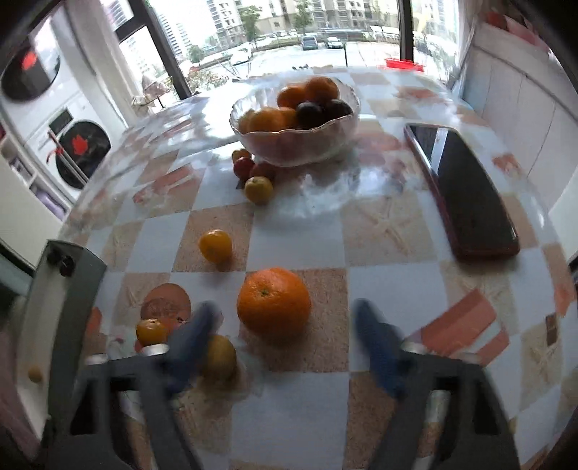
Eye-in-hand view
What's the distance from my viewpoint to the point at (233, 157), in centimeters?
20
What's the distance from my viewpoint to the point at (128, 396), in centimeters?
11
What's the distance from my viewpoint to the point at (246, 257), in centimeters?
15
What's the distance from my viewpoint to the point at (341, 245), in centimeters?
14
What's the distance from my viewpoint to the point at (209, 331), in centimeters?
9
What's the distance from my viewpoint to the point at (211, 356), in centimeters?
10
